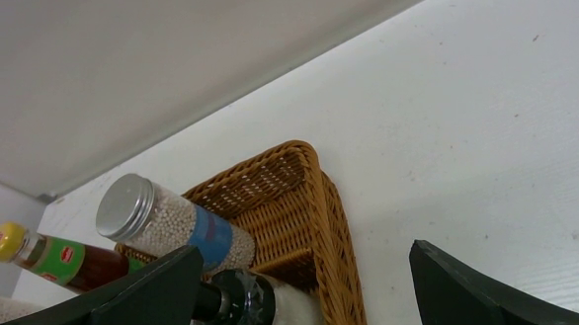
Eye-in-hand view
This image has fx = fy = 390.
Robot hand: nearer to the cylinder or to the black-capped bottle?
black-capped bottle
